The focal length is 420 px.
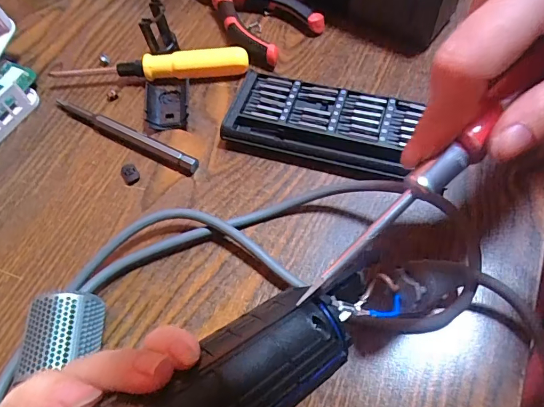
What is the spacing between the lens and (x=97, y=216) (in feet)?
0.931

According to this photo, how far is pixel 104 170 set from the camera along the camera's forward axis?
30.1 centimetres

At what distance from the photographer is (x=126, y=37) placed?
0.368m

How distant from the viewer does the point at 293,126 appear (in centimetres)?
29.5

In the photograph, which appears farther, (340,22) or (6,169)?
(340,22)

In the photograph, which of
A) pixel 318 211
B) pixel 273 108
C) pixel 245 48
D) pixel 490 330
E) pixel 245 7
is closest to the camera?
pixel 490 330

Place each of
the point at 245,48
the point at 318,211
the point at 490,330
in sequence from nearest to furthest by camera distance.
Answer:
1. the point at 490,330
2. the point at 318,211
3. the point at 245,48

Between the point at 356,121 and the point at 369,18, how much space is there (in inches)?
4.63

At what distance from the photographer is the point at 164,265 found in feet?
0.865

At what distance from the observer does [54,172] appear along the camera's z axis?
0.994 feet

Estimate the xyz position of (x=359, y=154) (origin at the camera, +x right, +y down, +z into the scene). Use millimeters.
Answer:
(60, -33, 286)

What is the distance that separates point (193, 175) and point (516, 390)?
0.751 feet

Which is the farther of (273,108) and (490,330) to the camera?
(273,108)

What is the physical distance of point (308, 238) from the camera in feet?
0.875

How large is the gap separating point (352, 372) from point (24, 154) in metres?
0.277

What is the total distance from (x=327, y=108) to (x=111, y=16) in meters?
0.227

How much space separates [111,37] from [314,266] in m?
0.275

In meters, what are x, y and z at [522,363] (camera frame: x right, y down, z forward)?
(0.133, 0.085, 0.223)

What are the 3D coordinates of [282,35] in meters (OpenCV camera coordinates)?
(0.009, -0.145, 0.362)

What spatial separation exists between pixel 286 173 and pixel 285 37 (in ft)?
0.461

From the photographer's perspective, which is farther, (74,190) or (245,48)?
(245,48)

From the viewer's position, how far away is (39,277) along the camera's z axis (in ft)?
0.862

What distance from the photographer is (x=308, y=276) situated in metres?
0.253
